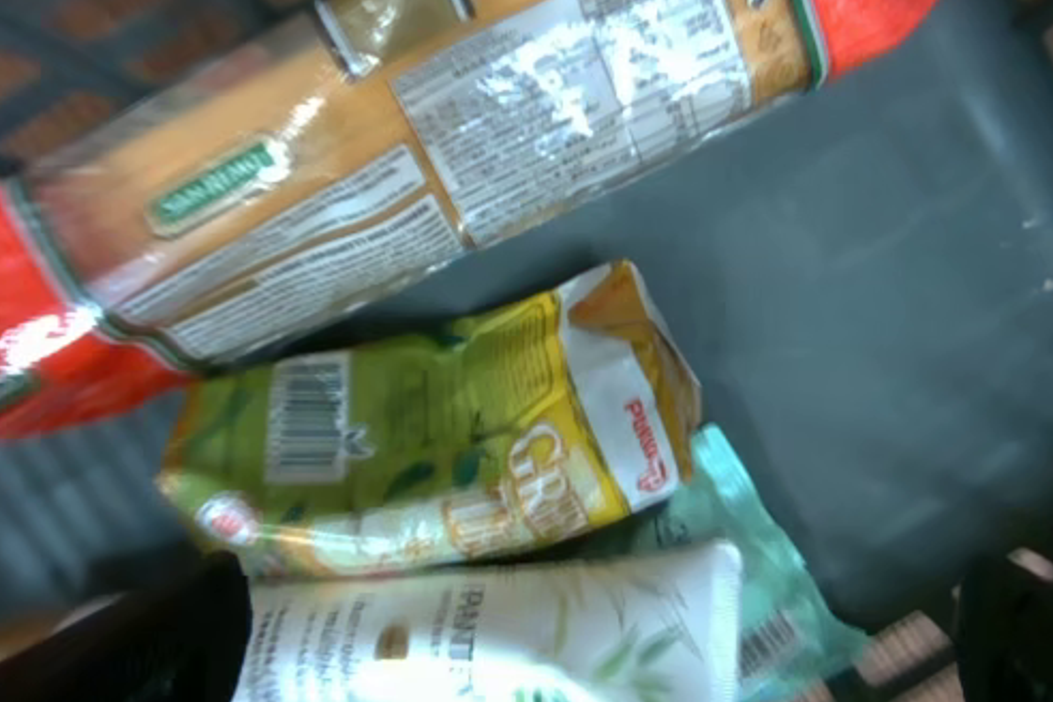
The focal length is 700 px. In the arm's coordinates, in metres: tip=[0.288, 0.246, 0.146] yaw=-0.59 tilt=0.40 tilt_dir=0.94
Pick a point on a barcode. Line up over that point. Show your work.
Barcode: at (311, 386)
Where the gripper would land: (580, 466)
Error right in the image ≈ -0.071 m
Error up in the image ≈ 0.018 m
Image right, in the arm's axes = (cos(yaw), sin(yaw)) = (cos(-0.59), sin(-0.59)) = (0.831, -0.556)
Image up, in the arm's axes = (-sin(yaw), cos(yaw)) = (0.556, 0.831)
Move = error right × image right + error up × image up = -0.071 × (0.831, -0.556) + 0.018 × (0.556, 0.831) = (-0.049, 0.054) m
Target = tip + move = (0.288, 0.246) + (-0.049, 0.054) = (0.239, 0.300) m
Length of the move = √((-0.049)² + 0.054²) = 0.073 m
Lined up before moving (within 0.02 m)? 0.073 ≥ 0.02, so no
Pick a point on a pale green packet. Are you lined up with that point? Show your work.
Pale green packet: at (799, 645)
Where the gripper would land: (580, 466)
Error right in the image ≈ 0.065 m
Error up in the image ≈ -0.060 m
Image right, in the arm's axes = (cos(yaw), sin(yaw)) = (cos(-0.59), sin(-0.59)) = (0.831, -0.556)
Image up, in the arm's axes = (-sin(yaw), cos(yaw)) = (0.556, 0.831)
Move = error right × image right + error up × image up = 0.065 × (0.831, -0.556) + (-0.060) × (0.556, 0.831) = (0.021, -0.086) m
Target = tip + move = (0.288, 0.246) + (0.021, -0.086) = (0.309, 0.160) m
Length of the move = √(0.021² + (-0.086)²) = 0.089 m
Lined up (within 0.02 m)? 0.089 ≥ 0.02, so no
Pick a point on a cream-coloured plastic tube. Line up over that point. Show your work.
Cream-coloured plastic tube: at (538, 645)
Where the gripper would land: (580, 466)
Error right in the image ≈ -0.009 m
Error up in the image ≈ -0.040 m
Image right, in the arm's axes = (cos(yaw), sin(yaw)) = (cos(-0.59), sin(-0.59)) = (0.831, -0.556)
Image up, in the arm's axes = (-sin(yaw), cos(yaw)) = (0.556, 0.831)
Move = error right × image right + error up × image up = -0.009 × (0.831, -0.556) + (-0.040) × (0.556, 0.831) = (-0.030, -0.028) m
Target = tip + move = (0.288, 0.246) + (-0.030, -0.028) = (0.258, 0.218) m
Length of the move = √((-0.030)² + (-0.028)²) = 0.041 m
Lined up before moving (within 0.02 m)? 0.041 ≥ 0.02, so no
